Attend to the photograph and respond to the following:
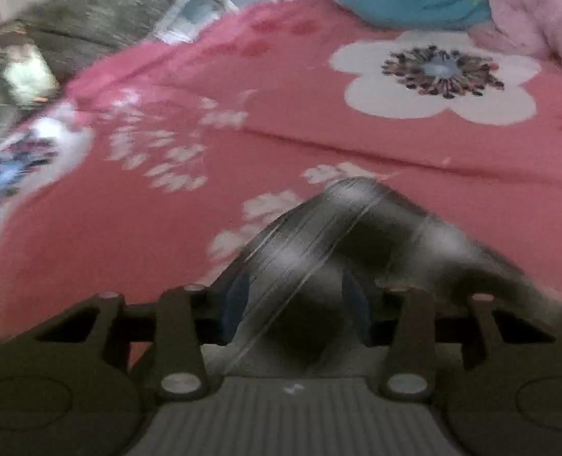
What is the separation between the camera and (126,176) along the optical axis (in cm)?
30.7

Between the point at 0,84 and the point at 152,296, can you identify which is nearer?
the point at 152,296

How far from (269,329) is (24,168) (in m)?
0.329

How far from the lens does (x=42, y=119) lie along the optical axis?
37.7cm

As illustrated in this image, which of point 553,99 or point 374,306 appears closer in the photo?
point 374,306

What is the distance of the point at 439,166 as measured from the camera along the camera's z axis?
0.269 meters

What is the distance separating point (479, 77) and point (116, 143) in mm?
385

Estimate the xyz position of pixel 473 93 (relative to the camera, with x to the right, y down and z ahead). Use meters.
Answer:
(0.194, -0.131, 0.335)

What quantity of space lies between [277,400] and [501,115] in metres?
0.346

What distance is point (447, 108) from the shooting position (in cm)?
32.2

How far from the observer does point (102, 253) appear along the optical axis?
0.250 meters

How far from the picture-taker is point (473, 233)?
0.222m

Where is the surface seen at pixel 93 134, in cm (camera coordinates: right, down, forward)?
(-19.4, -9.1, 35.4)

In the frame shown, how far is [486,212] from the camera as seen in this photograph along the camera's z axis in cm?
23.2

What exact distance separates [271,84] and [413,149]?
0.586 feet

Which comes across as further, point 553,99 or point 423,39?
point 423,39

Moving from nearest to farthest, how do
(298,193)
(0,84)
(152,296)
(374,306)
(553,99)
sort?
(374,306) < (152,296) < (298,193) < (553,99) < (0,84)

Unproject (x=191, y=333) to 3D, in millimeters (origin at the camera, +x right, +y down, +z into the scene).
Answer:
(-18, 22, 76)

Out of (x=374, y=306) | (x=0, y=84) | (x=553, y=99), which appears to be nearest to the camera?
(x=374, y=306)

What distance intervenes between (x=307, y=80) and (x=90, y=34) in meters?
0.372

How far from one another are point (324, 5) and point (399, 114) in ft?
1.134

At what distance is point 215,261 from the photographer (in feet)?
0.760

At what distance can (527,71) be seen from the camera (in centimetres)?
34.2
